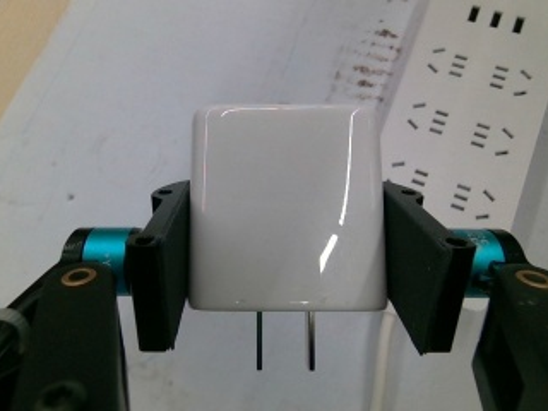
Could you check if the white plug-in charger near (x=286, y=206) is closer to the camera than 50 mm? no
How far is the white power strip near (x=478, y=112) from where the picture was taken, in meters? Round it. 0.24 m or so.
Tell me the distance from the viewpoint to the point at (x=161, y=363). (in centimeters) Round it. Its depth is about 24 cm.
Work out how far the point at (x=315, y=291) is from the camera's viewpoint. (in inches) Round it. That's 3 in.
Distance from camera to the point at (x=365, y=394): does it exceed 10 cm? yes
